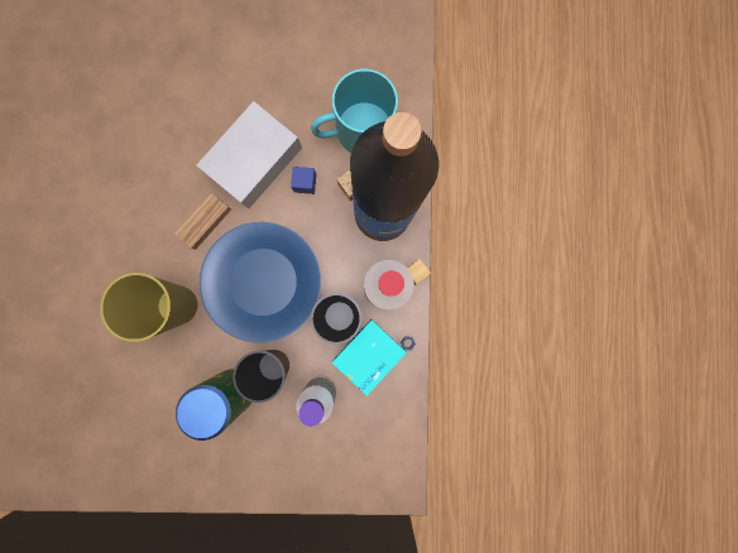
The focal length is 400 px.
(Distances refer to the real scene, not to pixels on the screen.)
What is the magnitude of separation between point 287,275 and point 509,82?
142.3 centimetres

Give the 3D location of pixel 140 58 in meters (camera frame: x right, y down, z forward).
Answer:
(-0.357, -0.342, 0.636)

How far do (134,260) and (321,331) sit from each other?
313 millimetres

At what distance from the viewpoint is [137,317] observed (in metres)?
0.557

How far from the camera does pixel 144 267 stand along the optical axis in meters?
0.618

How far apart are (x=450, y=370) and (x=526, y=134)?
0.972m

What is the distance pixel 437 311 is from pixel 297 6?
112.6 cm

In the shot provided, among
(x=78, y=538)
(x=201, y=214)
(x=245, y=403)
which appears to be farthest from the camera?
(x=78, y=538)

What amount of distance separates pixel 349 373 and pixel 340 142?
352mm

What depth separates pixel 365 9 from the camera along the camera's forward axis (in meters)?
0.646

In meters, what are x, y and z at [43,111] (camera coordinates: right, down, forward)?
(-0.502, -0.254, 0.629)

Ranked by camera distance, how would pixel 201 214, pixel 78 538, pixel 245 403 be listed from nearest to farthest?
pixel 245 403 → pixel 201 214 → pixel 78 538

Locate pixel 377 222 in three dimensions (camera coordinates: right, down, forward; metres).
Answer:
(0.010, -0.064, 0.484)

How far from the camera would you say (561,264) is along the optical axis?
5.115 feet

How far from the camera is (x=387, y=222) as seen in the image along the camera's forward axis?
0.473 metres

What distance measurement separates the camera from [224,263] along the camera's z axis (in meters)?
0.611

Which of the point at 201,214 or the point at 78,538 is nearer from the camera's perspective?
the point at 201,214

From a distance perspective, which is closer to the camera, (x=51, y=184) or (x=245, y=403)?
(x=245, y=403)

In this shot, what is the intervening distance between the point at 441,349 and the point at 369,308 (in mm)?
982

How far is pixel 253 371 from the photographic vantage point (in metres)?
0.582

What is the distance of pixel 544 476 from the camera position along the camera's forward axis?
1.514 m

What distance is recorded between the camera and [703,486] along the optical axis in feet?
4.989
